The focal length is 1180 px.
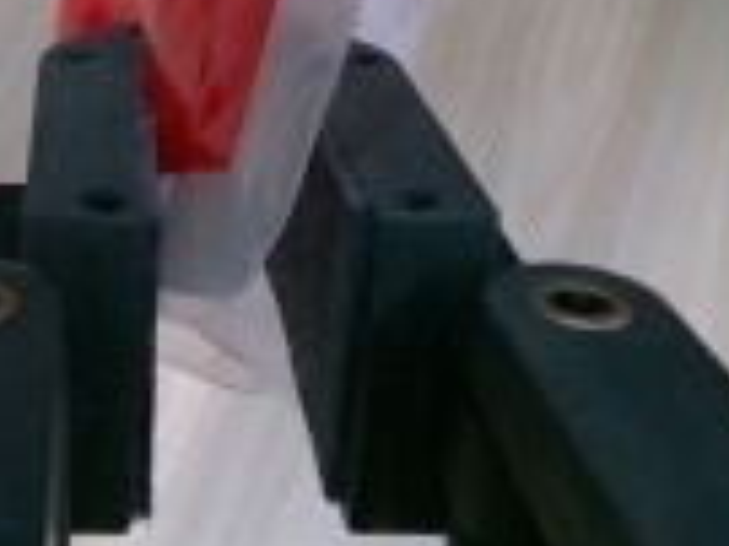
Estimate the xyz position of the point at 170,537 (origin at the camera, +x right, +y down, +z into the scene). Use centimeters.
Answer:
(-4.0, 5.3, 24.0)

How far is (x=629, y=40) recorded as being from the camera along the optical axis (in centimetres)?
35.0

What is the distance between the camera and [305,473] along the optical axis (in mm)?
257

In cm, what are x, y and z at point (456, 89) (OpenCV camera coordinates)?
(2.3, -4.9, 31.9)

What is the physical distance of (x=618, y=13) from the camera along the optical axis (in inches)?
13.95

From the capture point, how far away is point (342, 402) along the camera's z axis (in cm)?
8.6

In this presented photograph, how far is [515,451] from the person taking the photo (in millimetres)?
73

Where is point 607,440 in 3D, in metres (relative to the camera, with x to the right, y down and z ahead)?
(0.012, 0.009, 0.067)

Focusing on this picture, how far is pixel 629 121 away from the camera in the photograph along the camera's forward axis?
33.6 cm

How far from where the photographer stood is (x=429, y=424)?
0.288 feet

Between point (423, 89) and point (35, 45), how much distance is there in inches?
4.05

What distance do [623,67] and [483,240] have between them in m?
0.28

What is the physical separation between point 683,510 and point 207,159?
0.155 ft

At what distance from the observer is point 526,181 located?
1.030ft

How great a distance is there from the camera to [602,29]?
1.145 ft
